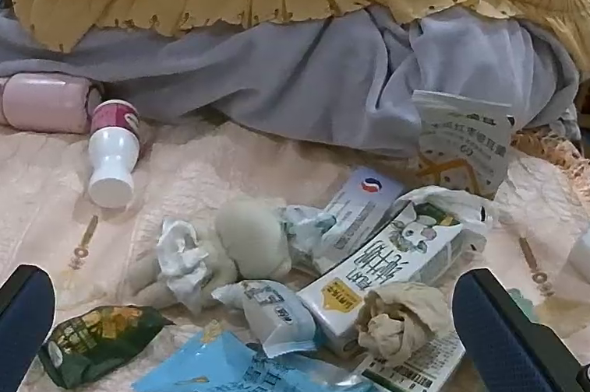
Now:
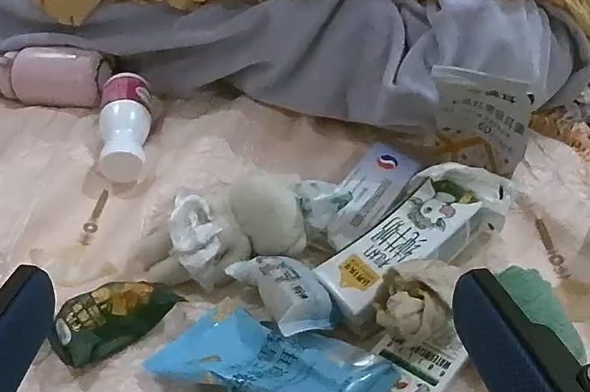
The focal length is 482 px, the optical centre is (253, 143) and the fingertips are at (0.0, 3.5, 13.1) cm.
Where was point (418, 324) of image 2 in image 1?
[399, 345]
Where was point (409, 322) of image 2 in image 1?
[389, 343]
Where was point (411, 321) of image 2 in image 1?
[392, 342]
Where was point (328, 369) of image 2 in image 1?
[311, 389]
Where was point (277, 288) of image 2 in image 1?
[262, 312]
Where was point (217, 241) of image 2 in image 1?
[204, 265]
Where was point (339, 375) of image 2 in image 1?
out of view
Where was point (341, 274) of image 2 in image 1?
[324, 297]
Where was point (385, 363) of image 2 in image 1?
[367, 383]
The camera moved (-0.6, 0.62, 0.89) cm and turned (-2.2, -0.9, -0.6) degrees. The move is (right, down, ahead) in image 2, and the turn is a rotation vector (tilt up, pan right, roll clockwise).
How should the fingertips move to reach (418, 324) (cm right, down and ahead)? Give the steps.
In image 1: (399, 345)
Lens distortion: too large to triangulate
Depth by eye ≈ 23.3 cm
Right of the camera ≈ 8.8 cm
Down from the camera ≈ 9.7 cm
From the fingertips = (right, down, depth) − fingertips = (8.8, 9.7, 23.3) − (0.0, 3.5, 13.1) = (8.8, 6.2, 10.2) cm
Would the fingertips close on that exact spot? no
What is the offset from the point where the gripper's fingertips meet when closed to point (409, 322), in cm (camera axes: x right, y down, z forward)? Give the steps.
In image 1: (389, 343)
Lens distortion: too large to triangulate
Depth by eye ≈ 23.3 cm
Right of the camera ≈ 8.3 cm
Down from the camera ≈ 9.5 cm
From the fingertips = (right, down, depth) − fingertips = (8.3, 9.5, 23.3) − (0.0, 3.5, 13.1) = (8.3, 6.0, 10.2) cm
Would the fingertips close on that exact spot? no
